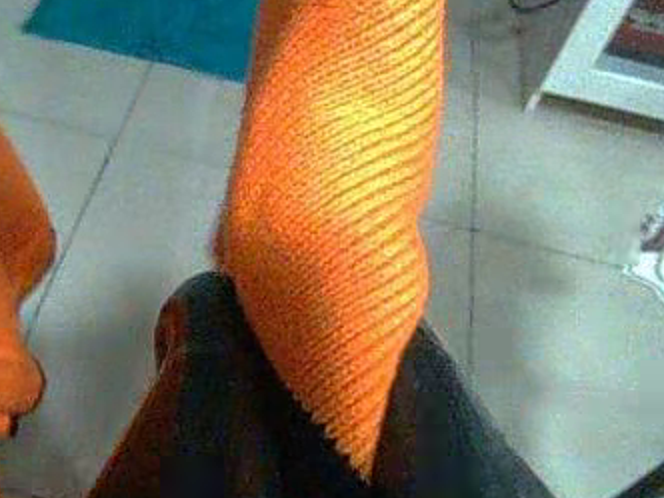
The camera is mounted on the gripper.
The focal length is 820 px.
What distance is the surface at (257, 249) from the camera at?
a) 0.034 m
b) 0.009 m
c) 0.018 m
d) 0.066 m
d)
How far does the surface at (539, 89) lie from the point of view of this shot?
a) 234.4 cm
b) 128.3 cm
b)
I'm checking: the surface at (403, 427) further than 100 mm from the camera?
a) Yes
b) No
b)
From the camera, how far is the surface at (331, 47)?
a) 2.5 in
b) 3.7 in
a)
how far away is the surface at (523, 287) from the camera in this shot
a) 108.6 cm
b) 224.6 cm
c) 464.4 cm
a)
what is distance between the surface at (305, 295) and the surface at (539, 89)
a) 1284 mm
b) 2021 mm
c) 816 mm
a)
